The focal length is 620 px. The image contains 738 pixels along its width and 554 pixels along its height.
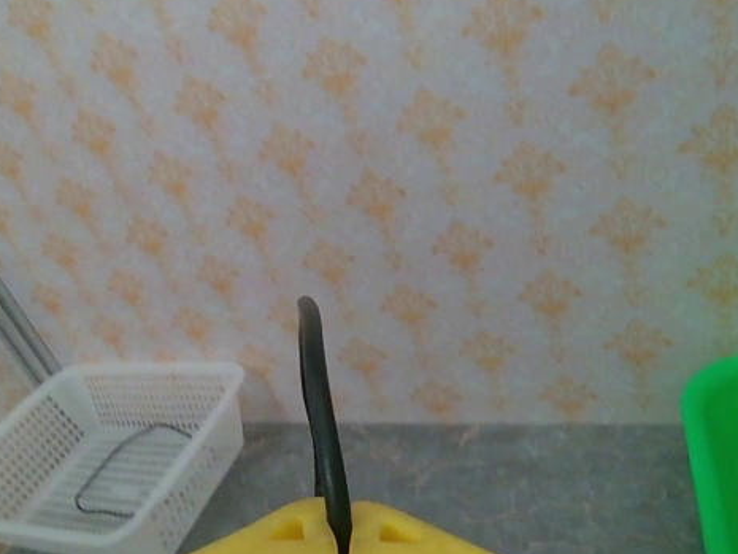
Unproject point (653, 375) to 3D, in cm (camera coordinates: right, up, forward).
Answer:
(27.2, -9.5, 59.7)

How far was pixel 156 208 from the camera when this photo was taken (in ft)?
2.223

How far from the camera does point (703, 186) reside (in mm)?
493

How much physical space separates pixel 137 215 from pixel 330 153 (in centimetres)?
25.5

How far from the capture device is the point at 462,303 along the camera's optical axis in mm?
621

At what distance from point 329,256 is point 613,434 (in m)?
0.339

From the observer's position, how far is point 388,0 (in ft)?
1.609

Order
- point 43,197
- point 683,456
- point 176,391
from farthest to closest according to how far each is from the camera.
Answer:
point 176,391 > point 43,197 > point 683,456

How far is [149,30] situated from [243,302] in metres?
0.298

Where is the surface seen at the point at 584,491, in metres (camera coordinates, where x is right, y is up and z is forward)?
(0.202, -0.201, 0.577)

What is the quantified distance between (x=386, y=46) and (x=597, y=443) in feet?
1.405

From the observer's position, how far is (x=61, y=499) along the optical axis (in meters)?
0.786

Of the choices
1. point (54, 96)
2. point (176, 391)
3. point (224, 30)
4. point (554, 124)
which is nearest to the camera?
point (554, 124)

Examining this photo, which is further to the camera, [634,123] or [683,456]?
[683,456]

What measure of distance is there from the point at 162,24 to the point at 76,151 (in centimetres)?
19.3

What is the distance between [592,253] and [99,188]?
52.1cm

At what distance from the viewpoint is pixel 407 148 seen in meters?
0.552

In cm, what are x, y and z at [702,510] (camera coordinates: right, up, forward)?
(22.8, -16.0, 42.3)

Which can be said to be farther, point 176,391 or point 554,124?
point 176,391

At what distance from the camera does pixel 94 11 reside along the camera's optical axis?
1.872 feet

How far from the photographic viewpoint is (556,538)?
1.784ft

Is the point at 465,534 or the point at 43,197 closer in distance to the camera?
the point at 465,534

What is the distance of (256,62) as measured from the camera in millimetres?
551
